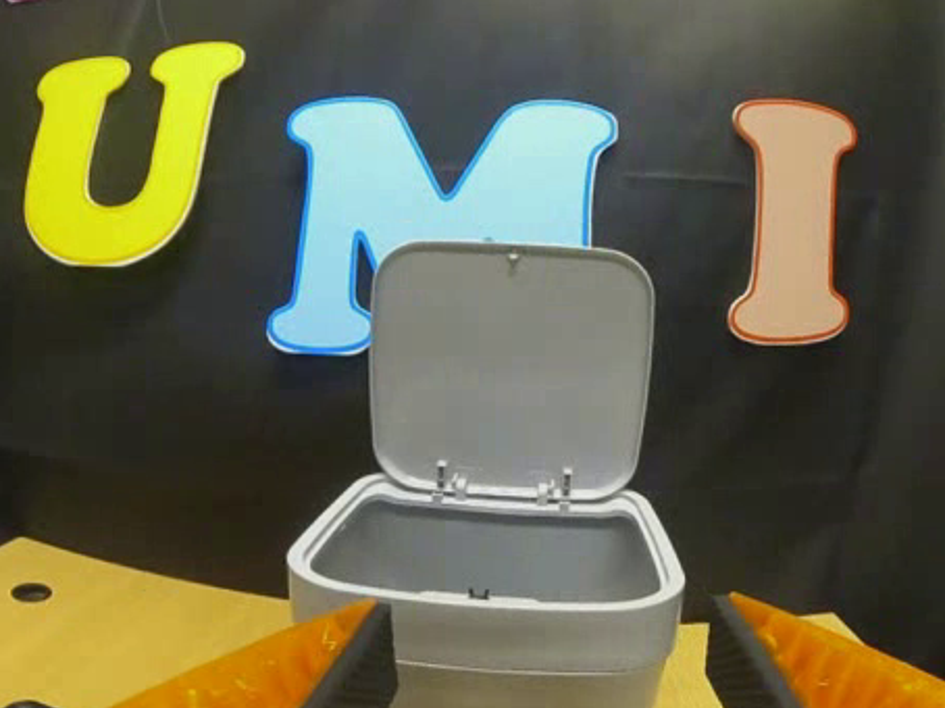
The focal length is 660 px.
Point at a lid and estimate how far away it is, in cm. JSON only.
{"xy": [513, 323], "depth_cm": 43.1}
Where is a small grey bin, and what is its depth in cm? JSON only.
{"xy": [494, 532], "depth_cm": 44.5}
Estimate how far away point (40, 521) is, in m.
0.671
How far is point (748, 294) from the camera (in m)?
0.675
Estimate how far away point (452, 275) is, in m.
0.424
